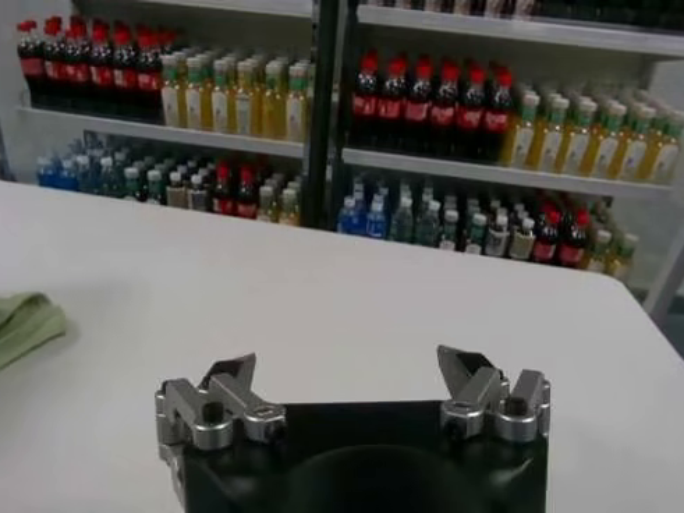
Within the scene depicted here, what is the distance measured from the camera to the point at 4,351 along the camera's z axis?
1.219 ft

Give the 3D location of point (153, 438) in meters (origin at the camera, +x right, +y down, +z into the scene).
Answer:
(-0.131, 0.127, 0.318)

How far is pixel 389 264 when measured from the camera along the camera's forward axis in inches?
22.49

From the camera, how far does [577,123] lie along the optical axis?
1.22m

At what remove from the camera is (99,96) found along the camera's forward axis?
1.35 m

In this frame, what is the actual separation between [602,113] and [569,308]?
0.92 meters

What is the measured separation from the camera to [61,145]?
5.170ft

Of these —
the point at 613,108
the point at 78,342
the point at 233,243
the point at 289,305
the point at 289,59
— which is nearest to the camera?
the point at 78,342

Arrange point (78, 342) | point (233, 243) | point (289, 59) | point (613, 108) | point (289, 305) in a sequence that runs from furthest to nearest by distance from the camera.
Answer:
point (289, 59)
point (613, 108)
point (233, 243)
point (289, 305)
point (78, 342)

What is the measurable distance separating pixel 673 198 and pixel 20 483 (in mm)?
1456

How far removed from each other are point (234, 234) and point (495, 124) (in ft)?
2.98

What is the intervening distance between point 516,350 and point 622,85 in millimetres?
1409

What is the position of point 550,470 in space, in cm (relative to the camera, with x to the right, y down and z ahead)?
(14.8, 15.1, 32.4)

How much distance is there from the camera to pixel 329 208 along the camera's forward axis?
53.38 inches

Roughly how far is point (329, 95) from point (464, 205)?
57.2cm

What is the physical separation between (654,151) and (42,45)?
1.72 meters

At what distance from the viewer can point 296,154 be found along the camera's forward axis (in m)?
1.33

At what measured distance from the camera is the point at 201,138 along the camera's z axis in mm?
1328

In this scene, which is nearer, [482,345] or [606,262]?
[482,345]

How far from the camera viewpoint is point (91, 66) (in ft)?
4.31

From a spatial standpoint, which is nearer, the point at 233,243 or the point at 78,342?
the point at 78,342

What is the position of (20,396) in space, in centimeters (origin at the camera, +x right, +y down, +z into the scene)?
(-24.1, 10.5, 33.9)

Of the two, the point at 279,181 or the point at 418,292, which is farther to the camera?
the point at 279,181
